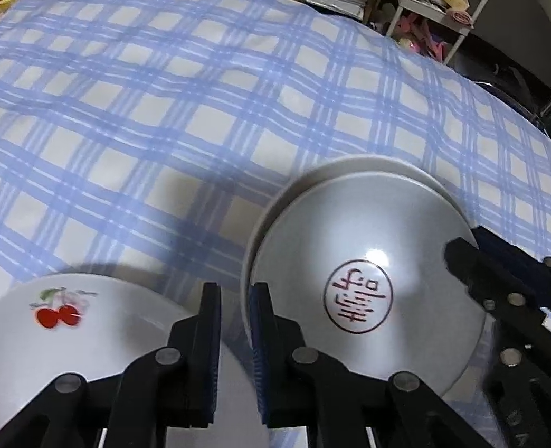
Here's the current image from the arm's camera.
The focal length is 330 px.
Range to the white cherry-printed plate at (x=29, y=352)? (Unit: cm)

14.4

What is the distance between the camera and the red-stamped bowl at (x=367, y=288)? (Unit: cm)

15.5

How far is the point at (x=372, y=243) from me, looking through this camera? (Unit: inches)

6.0

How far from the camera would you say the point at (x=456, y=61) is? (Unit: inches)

36.8

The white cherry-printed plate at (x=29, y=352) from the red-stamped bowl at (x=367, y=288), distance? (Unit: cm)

19.7

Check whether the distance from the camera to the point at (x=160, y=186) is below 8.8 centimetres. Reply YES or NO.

NO

